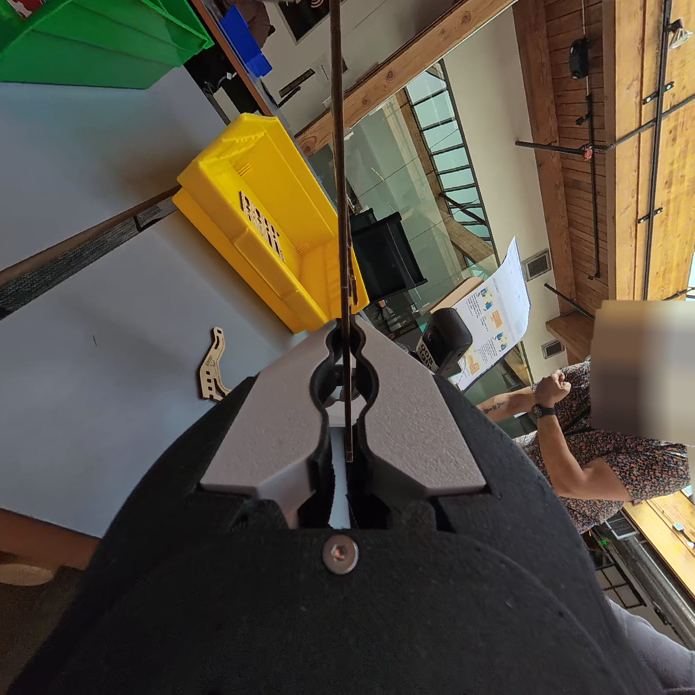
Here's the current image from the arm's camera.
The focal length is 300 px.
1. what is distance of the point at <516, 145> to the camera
12 ft
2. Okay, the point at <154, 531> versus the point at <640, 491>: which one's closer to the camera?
the point at <154, 531>
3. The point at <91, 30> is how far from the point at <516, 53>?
16 ft
